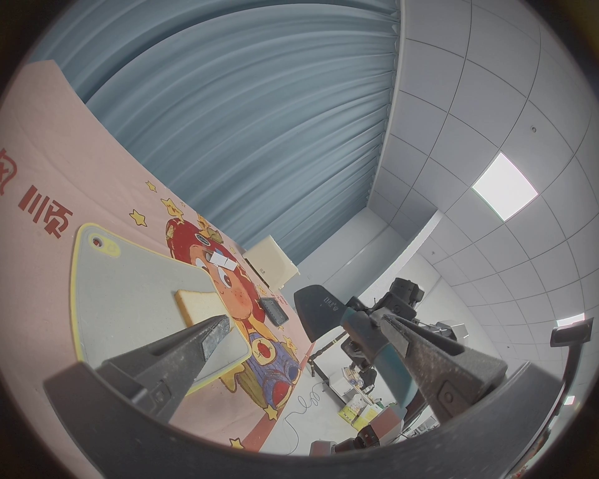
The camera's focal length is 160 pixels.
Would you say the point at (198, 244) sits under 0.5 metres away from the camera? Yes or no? Yes.
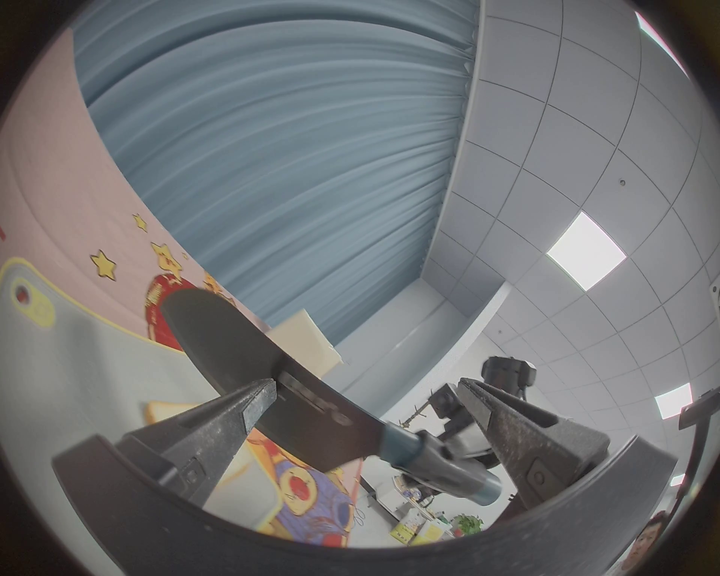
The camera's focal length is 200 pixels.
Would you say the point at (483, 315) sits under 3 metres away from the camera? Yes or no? Yes.
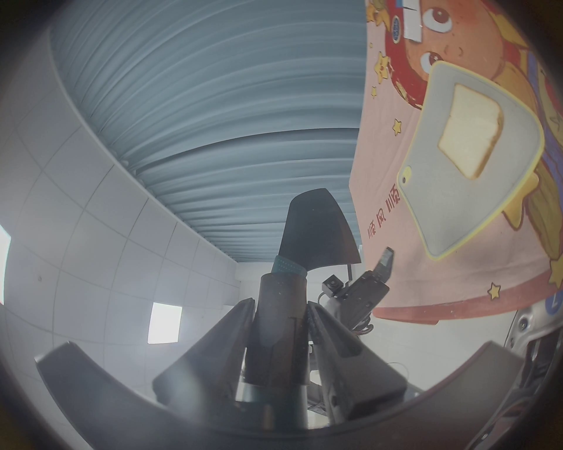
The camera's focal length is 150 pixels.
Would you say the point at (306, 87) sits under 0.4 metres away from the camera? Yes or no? No.
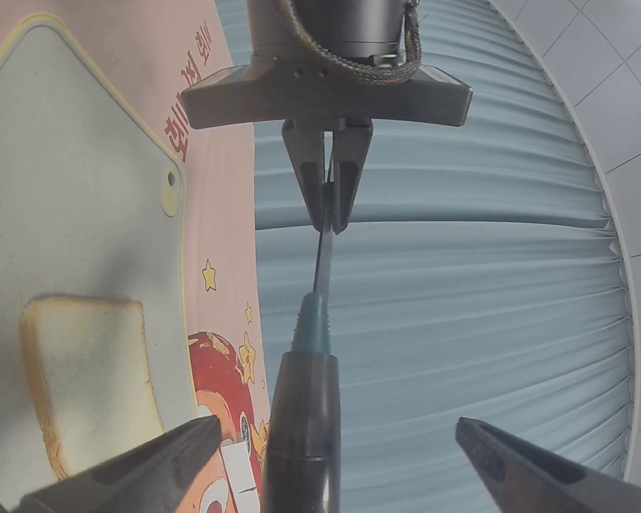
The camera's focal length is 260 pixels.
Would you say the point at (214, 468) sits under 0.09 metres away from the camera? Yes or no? No.
